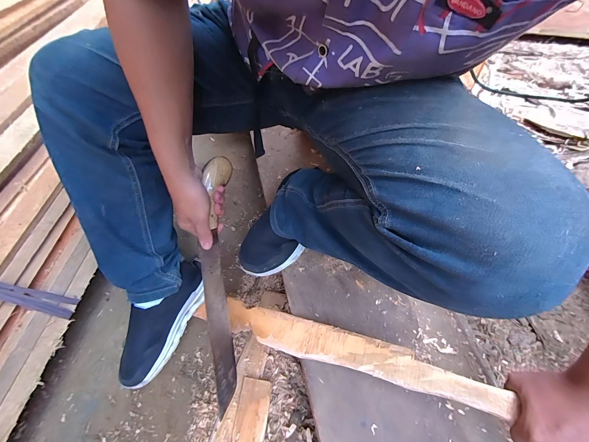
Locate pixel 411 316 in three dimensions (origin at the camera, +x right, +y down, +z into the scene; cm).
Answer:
(21.1, 17.4, 47.5)

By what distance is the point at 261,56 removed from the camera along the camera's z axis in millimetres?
359

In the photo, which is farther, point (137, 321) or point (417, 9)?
point (137, 321)

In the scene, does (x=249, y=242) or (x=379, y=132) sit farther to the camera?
(x=249, y=242)

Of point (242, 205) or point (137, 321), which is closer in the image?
point (137, 321)

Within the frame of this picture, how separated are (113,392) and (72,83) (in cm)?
54.5

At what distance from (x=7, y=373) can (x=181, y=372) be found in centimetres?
27.6

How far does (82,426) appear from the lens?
1.564 ft

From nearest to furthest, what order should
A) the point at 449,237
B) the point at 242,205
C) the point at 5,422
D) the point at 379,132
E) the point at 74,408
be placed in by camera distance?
the point at 449,237 → the point at 379,132 → the point at 5,422 → the point at 74,408 → the point at 242,205

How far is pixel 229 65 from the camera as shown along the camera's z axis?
0.399 m

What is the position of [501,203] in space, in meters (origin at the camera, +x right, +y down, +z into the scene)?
(0.131, -0.011, 0.166)

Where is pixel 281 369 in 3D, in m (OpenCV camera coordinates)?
(-0.030, 0.338, 0.598)

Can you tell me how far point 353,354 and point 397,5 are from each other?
1.373 ft

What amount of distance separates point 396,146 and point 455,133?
1.87 inches

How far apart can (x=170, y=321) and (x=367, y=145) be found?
49.7cm

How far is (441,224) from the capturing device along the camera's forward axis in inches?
7.37

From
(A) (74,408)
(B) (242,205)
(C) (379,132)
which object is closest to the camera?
(C) (379,132)

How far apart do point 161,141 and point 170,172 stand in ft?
0.127

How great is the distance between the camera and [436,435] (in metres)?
0.376

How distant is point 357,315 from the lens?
1.575 ft

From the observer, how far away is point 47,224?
0.453 meters

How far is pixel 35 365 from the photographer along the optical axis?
419 millimetres

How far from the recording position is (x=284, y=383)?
1.911 feet
